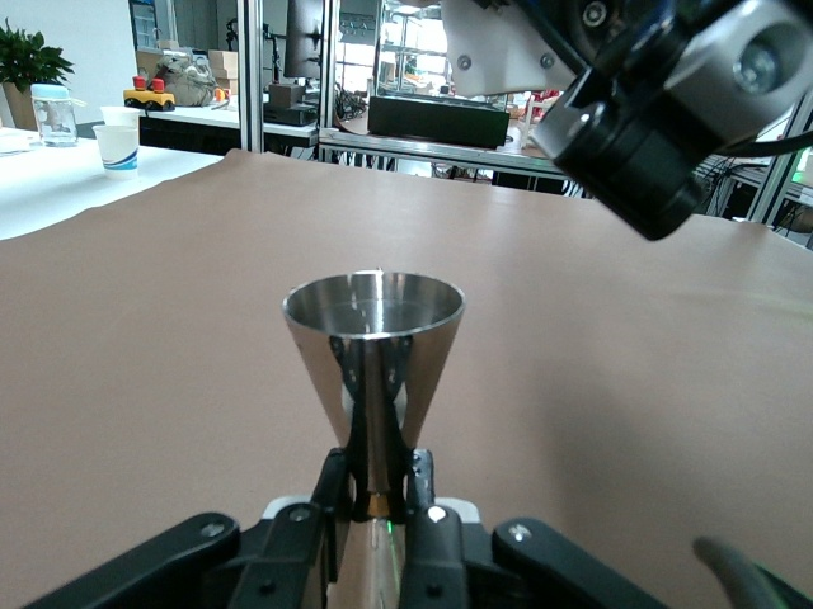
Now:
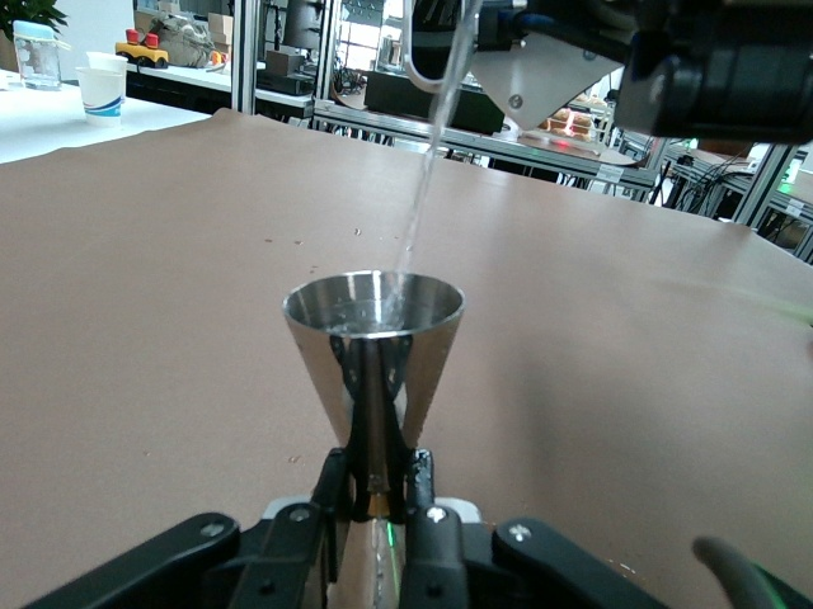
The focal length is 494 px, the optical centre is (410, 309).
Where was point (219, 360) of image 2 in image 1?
[264, 424]
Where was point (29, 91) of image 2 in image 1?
[49, 150]
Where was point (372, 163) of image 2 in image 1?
[383, 192]
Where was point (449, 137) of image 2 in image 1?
[451, 154]
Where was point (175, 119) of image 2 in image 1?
[189, 165]
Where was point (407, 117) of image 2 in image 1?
[409, 138]
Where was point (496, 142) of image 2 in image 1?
[499, 156]
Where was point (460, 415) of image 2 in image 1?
[503, 462]
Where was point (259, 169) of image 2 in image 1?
[276, 211]
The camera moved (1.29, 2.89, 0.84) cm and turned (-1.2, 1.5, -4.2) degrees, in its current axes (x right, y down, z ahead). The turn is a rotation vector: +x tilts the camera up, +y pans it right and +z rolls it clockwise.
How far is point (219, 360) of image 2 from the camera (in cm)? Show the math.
Same point in image 1: (264, 424)
Lens distortion: small
Corrected for the turn = (264, 424) rotated by (1.2, -1.5, 4.2) degrees = (243, 403)
Disparity in y = 403 - 360 = 43 px
Pixels from centre = 403 - 309 = 94 px
Depth = (focal length * move down - pixels from centre * move ahead) / disparity = (494 * 2.89 - 94 * 0.84) / 43 = (1427.66 - 78.96) / 43 = 1348.7 / 43 = 31.4 cm
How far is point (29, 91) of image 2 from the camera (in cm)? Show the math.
Same point in image 1: (49, 150)
Lens distortion: small
Corrected for the turn = (49, 150) rotated by (1.2, -1.5, 4.2) degrees = (39, 108)
Disparity in y = 108 - 91 = 17 px
Pixels from centre = 108 - 309 = -201 px
Depth = (focal length * move down - pixels from centre * move ahead) / disparity = (494 * 2.89 - (-201) * 0.84) / 17 = (1427.66 - (-168.84)) / 17 = 1596.5 / 17 = 93.9 cm
